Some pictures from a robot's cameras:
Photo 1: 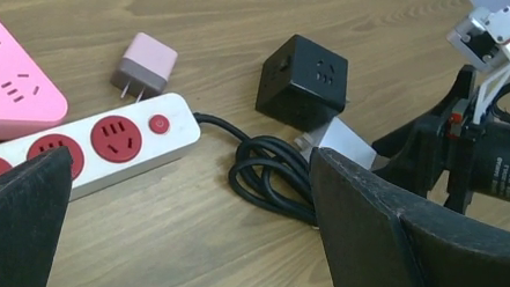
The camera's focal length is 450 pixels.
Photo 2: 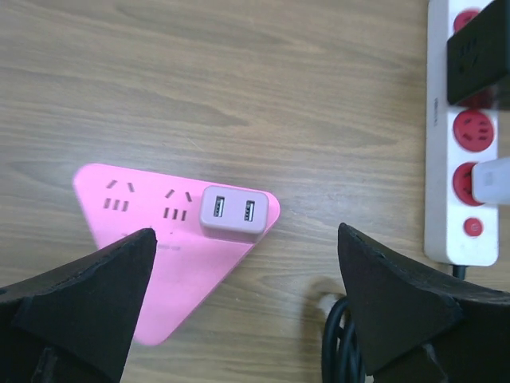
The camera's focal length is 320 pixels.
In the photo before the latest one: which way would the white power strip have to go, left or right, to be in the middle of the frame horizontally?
right
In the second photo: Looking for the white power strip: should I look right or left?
right
